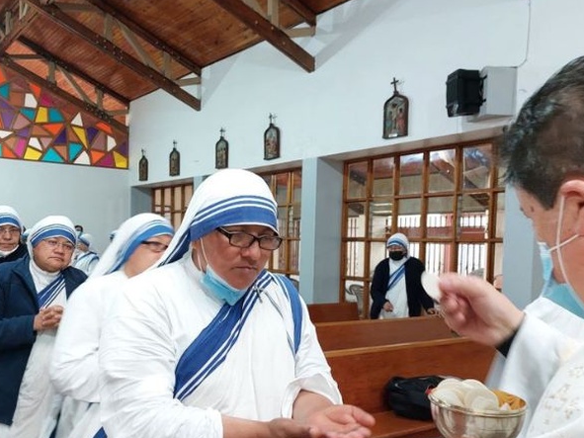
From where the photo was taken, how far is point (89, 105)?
1029 cm

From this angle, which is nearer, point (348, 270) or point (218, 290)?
point (218, 290)

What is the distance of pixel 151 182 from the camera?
10.4 m

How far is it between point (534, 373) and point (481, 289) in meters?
0.23

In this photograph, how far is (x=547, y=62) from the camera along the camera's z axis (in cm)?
425

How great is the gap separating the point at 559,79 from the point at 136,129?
10839mm

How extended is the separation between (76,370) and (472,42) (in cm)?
442

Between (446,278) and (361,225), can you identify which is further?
(361,225)

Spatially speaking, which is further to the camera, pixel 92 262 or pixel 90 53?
pixel 90 53

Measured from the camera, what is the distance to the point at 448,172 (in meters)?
5.53

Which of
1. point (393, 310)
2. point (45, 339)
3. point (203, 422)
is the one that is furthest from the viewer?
point (393, 310)

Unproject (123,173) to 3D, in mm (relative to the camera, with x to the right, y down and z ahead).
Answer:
(-3817, -1026, 11251)

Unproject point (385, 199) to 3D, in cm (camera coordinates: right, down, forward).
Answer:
(112, -24, 618)

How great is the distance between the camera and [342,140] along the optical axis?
20.1 feet

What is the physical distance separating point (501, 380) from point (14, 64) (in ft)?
34.4

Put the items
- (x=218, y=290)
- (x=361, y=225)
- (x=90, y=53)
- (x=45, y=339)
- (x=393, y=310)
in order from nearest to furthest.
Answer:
1. (x=218, y=290)
2. (x=45, y=339)
3. (x=393, y=310)
4. (x=361, y=225)
5. (x=90, y=53)

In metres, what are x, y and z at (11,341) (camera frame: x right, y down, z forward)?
(-1.27, 0.55, 2.23)

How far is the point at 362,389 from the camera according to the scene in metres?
2.77

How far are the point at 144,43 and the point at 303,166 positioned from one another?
4.01 meters

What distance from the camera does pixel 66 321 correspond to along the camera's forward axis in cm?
195

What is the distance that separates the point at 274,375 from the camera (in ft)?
4.51

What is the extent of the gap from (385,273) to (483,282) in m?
4.17

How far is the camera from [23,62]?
987 centimetres
